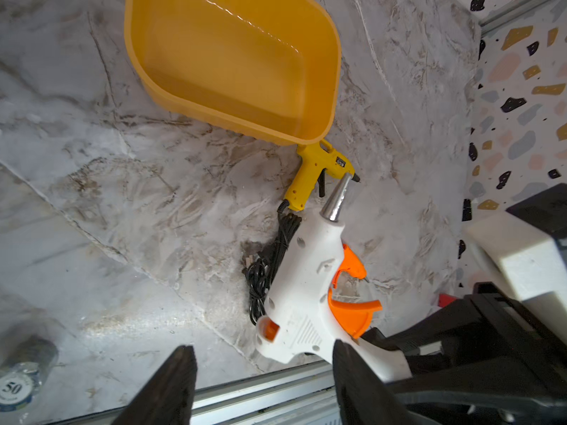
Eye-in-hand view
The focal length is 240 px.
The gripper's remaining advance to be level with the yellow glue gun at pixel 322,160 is 30 cm.
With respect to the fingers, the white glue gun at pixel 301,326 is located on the right.
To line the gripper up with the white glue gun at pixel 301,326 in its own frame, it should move 2 cm right and 3 cm down.
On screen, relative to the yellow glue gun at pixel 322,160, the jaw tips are lower.
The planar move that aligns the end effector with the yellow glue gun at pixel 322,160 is 9 cm right and 0 cm up.
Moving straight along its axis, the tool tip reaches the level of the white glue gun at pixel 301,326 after 4 cm.
